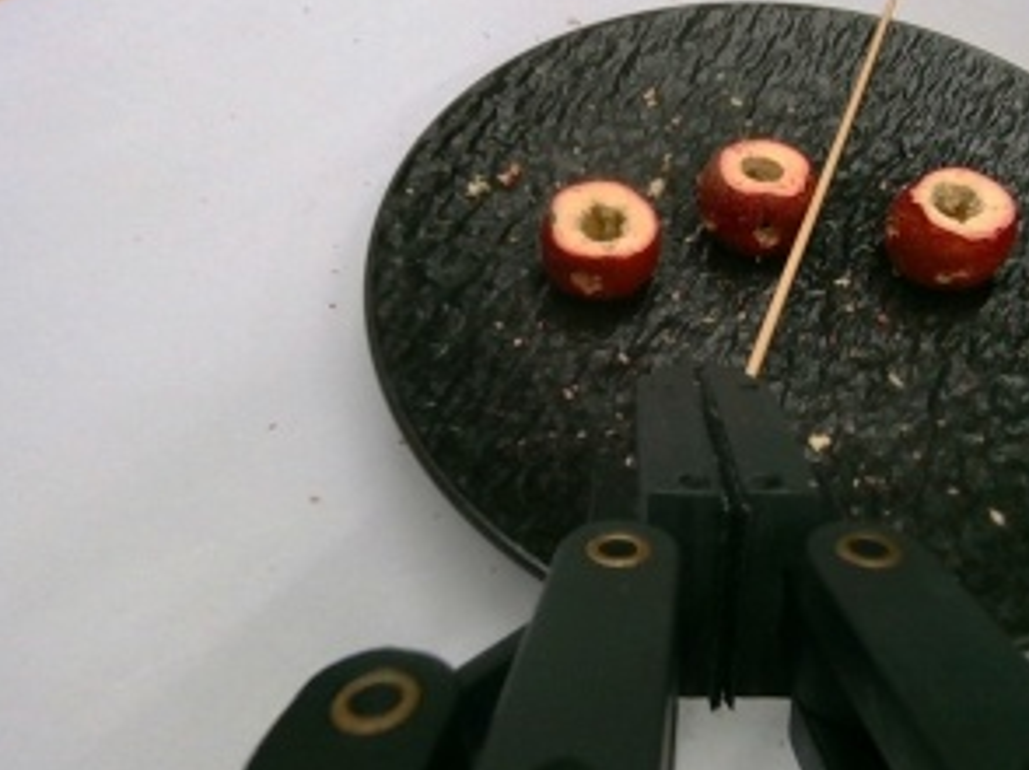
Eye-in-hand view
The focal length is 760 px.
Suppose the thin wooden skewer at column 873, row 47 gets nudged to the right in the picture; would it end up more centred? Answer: no
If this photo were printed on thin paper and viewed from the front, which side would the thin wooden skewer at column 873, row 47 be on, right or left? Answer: right
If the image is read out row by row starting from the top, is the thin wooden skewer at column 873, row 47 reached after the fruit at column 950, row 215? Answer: no
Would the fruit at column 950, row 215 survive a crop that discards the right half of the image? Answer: no
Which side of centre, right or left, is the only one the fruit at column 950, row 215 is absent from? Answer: left
